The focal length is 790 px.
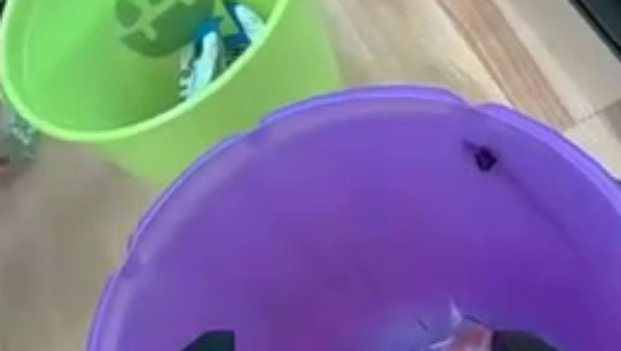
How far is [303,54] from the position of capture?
0.338 meters

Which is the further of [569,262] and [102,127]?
[102,127]

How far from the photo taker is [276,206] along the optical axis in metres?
0.283

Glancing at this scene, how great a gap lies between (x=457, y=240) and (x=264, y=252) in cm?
7.5

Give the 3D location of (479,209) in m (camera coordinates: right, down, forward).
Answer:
(0.060, 0.012, 0.280)

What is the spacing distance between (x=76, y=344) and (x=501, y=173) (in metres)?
0.259

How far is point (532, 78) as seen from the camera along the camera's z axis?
38.6 cm

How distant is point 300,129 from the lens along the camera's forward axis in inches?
10.32

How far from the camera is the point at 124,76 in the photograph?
0.427m

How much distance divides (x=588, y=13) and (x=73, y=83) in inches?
10.02

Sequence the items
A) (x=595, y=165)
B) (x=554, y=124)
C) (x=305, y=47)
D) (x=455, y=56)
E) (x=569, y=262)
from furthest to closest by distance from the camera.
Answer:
(x=455, y=56) > (x=554, y=124) > (x=305, y=47) > (x=569, y=262) > (x=595, y=165)

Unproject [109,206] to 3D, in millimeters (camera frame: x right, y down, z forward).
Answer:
(-114, 18, 446)

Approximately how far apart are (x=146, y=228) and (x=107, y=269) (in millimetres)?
180

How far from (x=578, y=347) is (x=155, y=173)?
191 mm

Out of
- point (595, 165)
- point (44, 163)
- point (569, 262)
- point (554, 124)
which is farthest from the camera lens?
point (44, 163)

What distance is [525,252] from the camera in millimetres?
286

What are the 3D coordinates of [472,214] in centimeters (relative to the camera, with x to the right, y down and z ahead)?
(5.8, 1.4, 28.4)

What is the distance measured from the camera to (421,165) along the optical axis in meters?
0.271

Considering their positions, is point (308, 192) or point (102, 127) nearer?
point (308, 192)

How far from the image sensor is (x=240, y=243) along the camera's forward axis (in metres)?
0.284

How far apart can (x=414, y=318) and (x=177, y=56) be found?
0.667 ft

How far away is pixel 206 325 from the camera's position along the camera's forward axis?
283mm

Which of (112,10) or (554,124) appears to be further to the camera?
(112,10)
